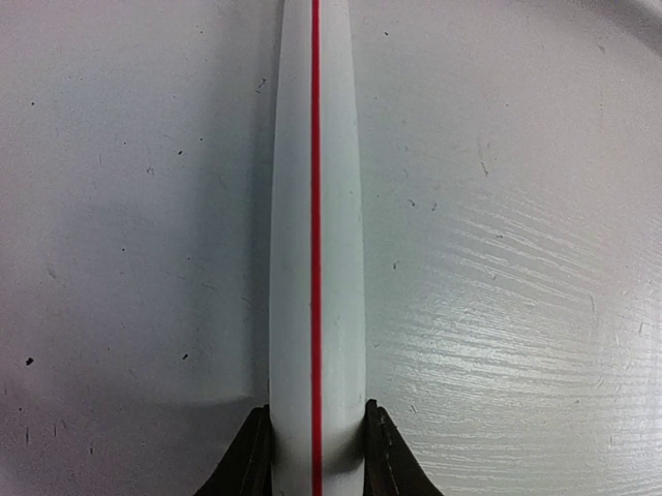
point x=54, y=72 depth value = 12.7 cm
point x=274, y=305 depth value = 10.2 cm
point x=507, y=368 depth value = 9.8 cm
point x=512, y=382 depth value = 9.7 cm
